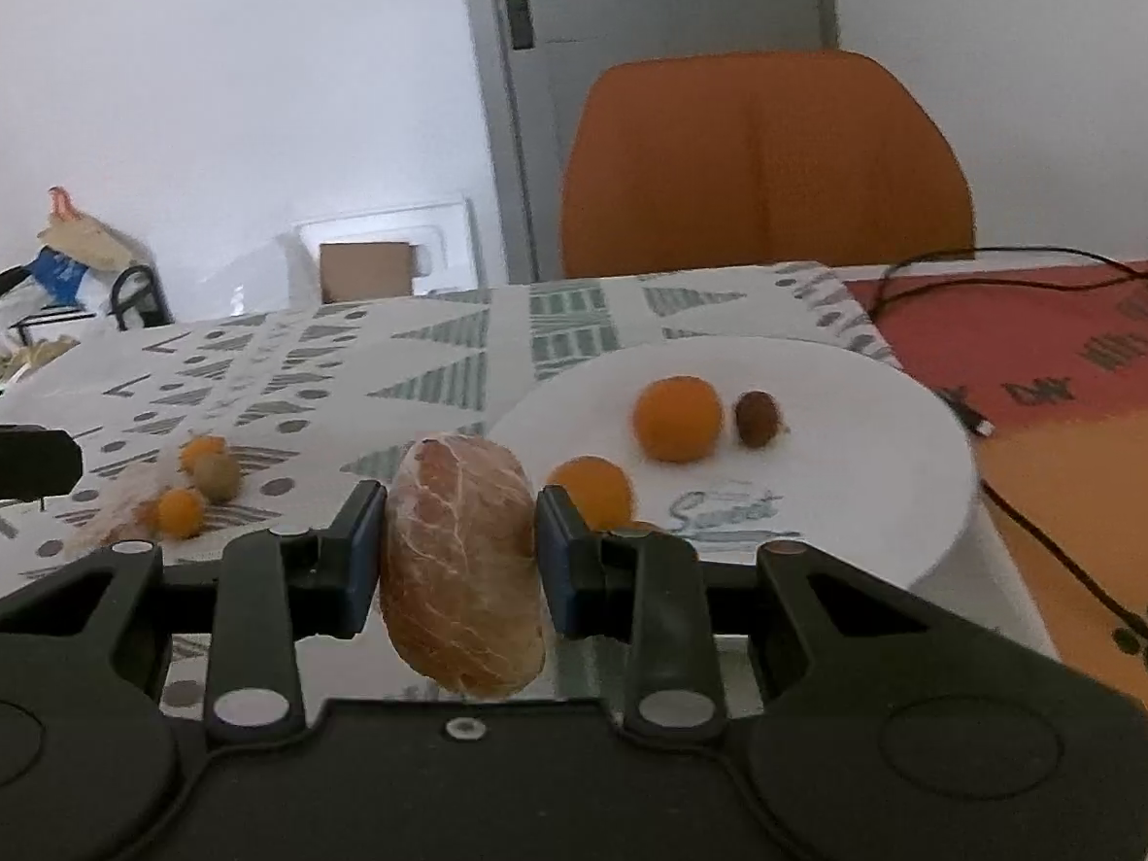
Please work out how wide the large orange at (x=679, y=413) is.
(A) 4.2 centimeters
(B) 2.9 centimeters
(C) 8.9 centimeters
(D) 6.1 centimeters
(A) 4.2 centimeters

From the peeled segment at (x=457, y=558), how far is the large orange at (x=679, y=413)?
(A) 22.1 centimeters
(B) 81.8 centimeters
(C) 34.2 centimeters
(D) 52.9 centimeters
(A) 22.1 centimeters

